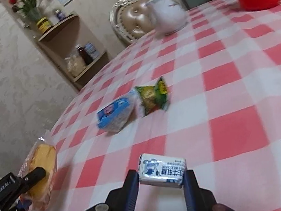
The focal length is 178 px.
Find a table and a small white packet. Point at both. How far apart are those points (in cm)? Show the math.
Table: at (274, 123), depth ≈ 13.8 cm
Small white packet: at (162, 171), depth ≈ 12.2 cm
Offset across the image ≈ 10.8 cm
Depth offset = 13.8 − 12.2 = 1.6 cm
Total distance = √(offset across the image² + depth offset²) = √(10.8² + 1.6²) = 10.9 cm
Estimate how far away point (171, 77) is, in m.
0.309
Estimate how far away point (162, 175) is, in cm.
12.1
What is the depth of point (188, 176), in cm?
11.2
